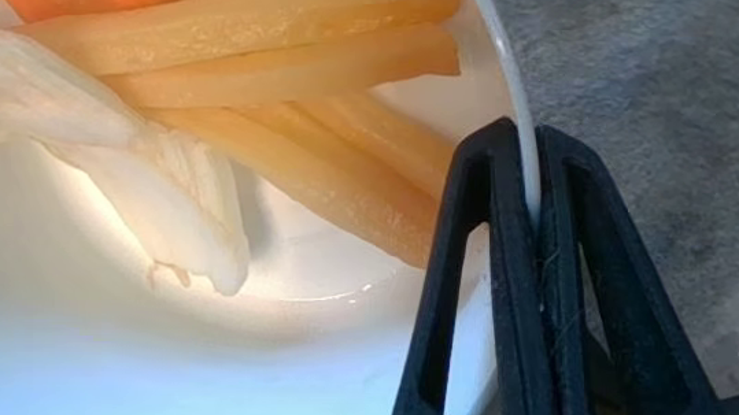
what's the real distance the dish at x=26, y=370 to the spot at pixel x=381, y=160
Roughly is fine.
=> 3 inches
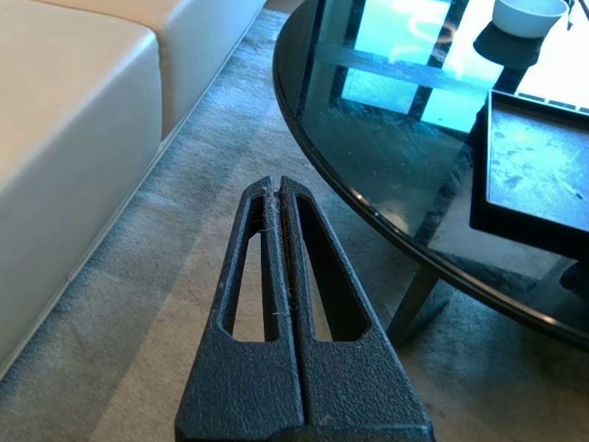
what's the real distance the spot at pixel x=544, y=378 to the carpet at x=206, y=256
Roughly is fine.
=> 27 inches
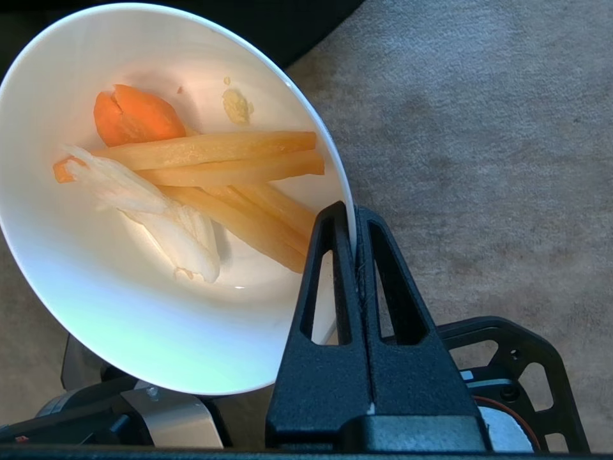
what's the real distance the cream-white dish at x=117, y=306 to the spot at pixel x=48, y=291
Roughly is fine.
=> 1 inch
